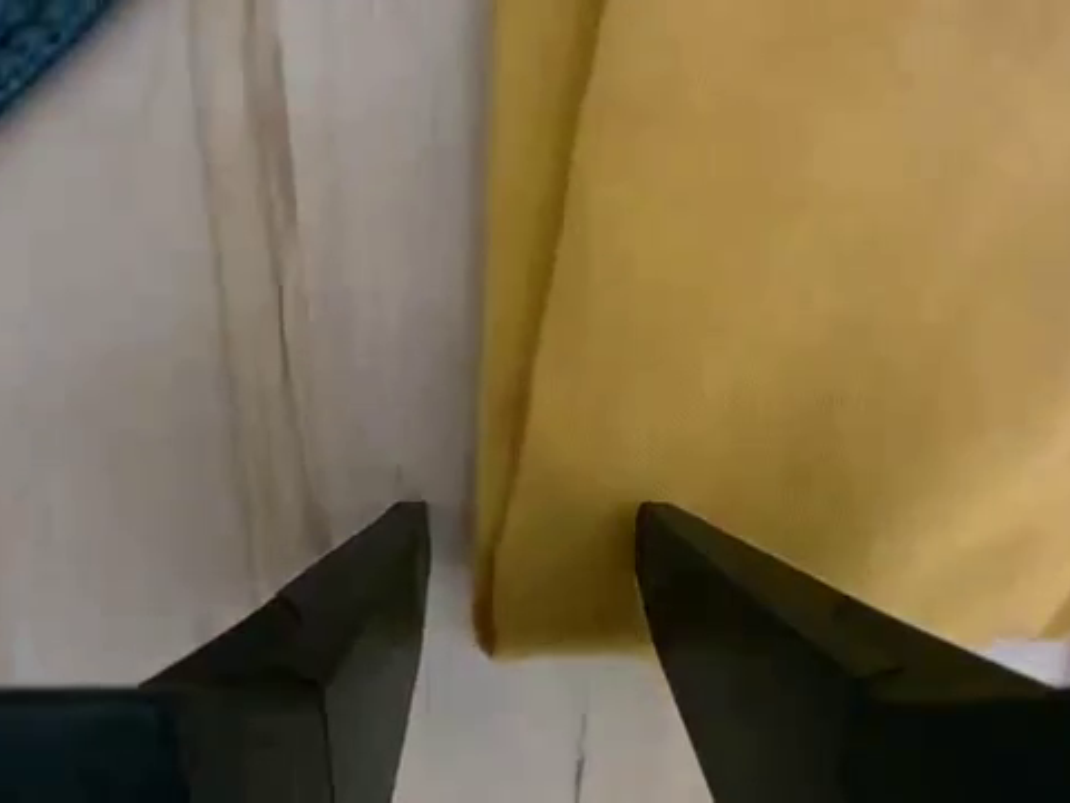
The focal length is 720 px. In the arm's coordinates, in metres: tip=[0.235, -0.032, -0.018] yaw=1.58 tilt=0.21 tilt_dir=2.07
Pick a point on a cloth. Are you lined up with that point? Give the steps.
Cloth: at (825, 331)
Spot straight below the gripper: (532, 528)
Gap right in the image ≈ 0.039 m
Gap up in the image ≈ 0.031 m
Image right, in the arm's axes = (cos(yaw), sin(yaw)) = (cos(1.58), sin(1.58)) = (-0.009, 1.000)
Image up, in the arm's axes = (-sin(yaw), cos(yaw)) = (-1.000, -0.009)
Move = gap right · image right + gap up · image up = 0.039 · (-0.009, 1.000) + 0.031 · (-1.000, -0.009) = (-0.031, 0.039) m
Goal = tip + move = (0.235, -0.032) + (-0.031, 0.039) = (0.204, 0.007) m
Distance to move = √((-0.031)² + 0.039²) = 0.050 m
Lined up (within 0.02 m)? 0.050 ≥ 0.02, so no
